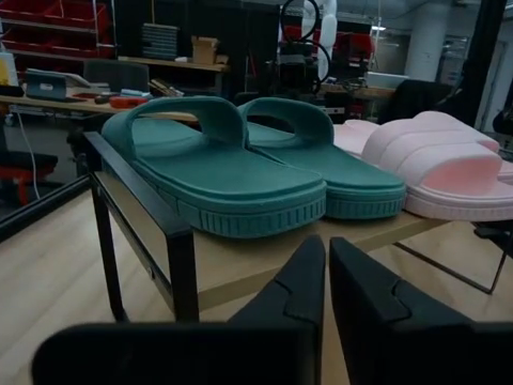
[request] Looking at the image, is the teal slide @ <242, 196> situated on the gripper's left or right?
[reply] Left.
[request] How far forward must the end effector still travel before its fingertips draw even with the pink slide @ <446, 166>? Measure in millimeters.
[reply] 169 millimeters.
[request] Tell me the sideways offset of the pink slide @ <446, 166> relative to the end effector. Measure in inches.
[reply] Right: 4.3 inches.
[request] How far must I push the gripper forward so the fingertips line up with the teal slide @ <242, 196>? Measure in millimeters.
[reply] 79 millimeters.
